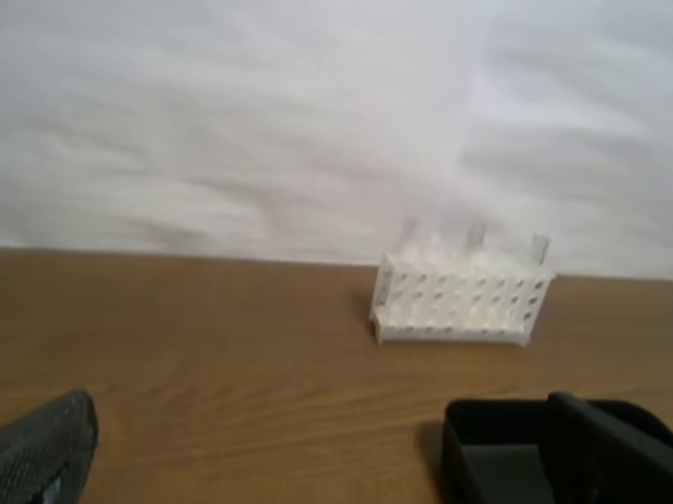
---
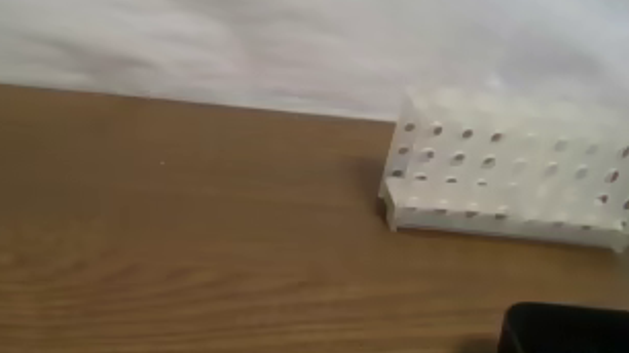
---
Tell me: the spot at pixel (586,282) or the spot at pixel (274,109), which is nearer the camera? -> The spot at pixel (586,282).
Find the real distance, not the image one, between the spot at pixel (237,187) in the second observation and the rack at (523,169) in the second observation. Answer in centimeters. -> Roughly 20.2 cm.
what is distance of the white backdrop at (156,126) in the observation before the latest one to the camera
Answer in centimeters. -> Roughly 53.7 cm.
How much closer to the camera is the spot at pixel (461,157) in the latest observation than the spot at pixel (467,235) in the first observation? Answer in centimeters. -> 18.7 cm.
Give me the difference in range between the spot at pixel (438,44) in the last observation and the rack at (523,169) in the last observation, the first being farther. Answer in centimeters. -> Roughly 14.8 cm.
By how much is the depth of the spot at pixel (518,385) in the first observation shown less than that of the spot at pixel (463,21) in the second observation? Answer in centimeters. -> 17.2 cm.
